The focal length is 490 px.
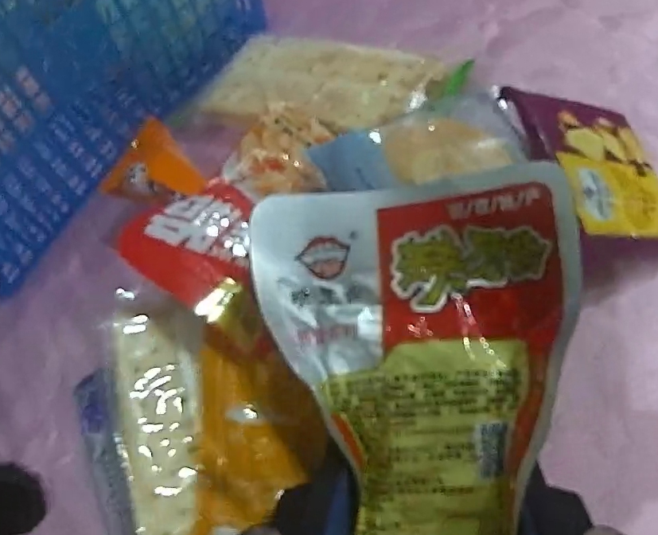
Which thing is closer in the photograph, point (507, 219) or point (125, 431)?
point (507, 219)

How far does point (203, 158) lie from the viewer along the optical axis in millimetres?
222

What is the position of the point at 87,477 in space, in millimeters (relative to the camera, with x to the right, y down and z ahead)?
(-95, 74, 156)

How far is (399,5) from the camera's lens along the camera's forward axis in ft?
0.833

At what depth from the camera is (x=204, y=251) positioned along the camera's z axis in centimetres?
15.1

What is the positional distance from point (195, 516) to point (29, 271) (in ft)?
0.574

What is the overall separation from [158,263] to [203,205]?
0.084ft

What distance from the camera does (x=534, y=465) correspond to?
0.090 meters

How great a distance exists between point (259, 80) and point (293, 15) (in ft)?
0.286

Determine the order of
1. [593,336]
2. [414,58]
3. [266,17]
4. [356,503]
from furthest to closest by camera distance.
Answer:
[266,17], [414,58], [593,336], [356,503]

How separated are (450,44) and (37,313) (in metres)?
0.239

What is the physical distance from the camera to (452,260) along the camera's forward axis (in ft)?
0.371

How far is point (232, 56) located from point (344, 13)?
0.224ft

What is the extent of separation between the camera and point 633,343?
12.7 centimetres

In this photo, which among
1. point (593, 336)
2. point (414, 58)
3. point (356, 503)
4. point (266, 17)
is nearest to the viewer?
point (356, 503)

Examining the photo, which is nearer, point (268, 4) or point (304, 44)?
point (304, 44)

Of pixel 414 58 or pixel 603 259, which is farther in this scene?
pixel 414 58

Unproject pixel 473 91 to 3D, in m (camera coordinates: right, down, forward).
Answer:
(0.060, -0.079, 0.199)

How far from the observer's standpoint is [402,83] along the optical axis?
19.8 centimetres

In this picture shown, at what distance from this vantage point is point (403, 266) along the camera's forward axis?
0.117 m

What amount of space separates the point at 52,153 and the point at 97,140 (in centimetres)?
2.6

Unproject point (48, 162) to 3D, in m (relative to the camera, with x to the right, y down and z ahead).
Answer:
(-0.139, -0.053, 0.206)

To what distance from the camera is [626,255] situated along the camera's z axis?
143mm
